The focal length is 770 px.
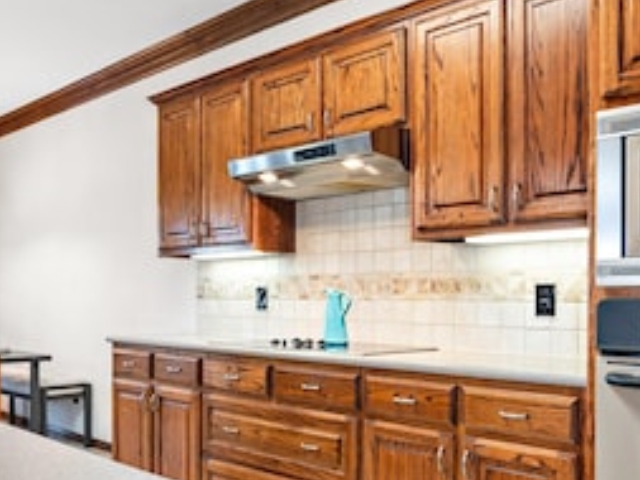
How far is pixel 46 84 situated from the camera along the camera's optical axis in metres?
5.53

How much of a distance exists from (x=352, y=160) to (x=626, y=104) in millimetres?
1088

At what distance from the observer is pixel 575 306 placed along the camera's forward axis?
9.88ft

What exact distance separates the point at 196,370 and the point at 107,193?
6.91 ft

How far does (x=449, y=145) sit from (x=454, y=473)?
123cm

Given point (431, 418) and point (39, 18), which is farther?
point (39, 18)

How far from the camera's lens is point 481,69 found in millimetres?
2974

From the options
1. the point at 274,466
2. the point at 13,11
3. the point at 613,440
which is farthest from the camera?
the point at 13,11

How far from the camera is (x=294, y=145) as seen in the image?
142 inches

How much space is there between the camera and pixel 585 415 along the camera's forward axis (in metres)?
2.37

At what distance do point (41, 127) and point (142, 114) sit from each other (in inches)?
58.5

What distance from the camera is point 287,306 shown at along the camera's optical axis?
160 inches

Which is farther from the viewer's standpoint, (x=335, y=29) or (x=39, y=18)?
(x=39, y=18)

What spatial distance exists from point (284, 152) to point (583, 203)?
126 centimetres

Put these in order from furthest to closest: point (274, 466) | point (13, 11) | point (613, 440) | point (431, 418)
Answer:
point (13, 11), point (274, 466), point (431, 418), point (613, 440)

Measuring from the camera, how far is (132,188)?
16.6ft

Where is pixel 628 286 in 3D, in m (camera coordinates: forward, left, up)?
(2.31, -0.86, -0.14)

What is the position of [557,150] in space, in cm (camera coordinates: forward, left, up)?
(278, -79, 29)

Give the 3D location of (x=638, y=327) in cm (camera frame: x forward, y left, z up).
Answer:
(225, -87, -25)

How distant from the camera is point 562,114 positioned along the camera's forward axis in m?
2.77

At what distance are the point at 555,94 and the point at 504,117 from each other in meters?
0.19

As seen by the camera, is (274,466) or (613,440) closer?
(613,440)

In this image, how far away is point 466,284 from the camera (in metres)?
3.33
